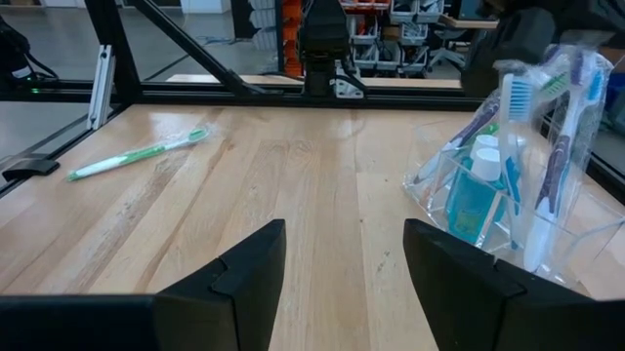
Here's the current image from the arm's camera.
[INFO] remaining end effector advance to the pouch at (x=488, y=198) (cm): 15.1
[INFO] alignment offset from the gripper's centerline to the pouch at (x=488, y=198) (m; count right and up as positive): (0.140, -0.057)
